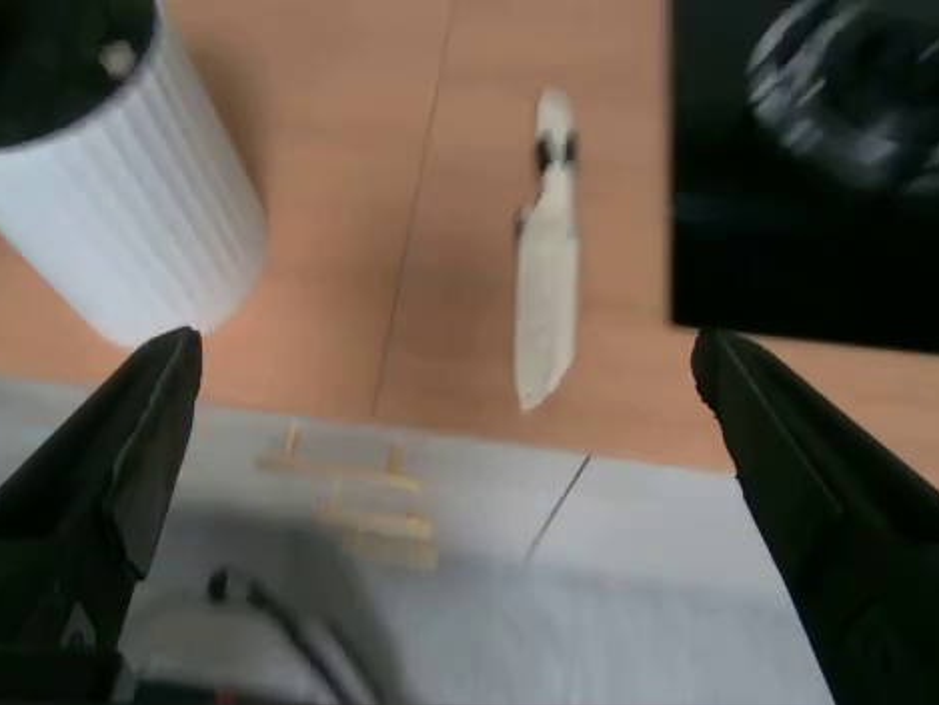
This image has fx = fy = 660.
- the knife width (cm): 4
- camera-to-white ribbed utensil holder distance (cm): 33
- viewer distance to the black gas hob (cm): 47
